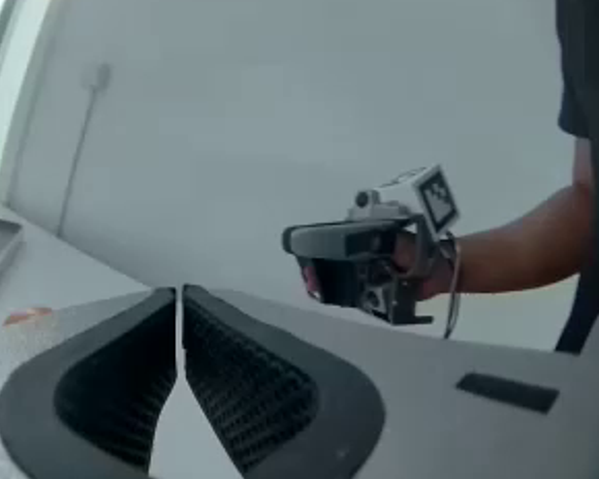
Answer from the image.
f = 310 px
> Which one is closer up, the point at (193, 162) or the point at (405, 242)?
point at (405, 242)
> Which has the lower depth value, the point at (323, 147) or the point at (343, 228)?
point at (343, 228)
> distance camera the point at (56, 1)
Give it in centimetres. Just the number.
66.7
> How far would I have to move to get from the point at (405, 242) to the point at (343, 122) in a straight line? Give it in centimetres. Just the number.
43.9
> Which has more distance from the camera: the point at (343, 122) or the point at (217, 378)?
point at (343, 122)
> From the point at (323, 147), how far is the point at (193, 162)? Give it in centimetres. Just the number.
31.0
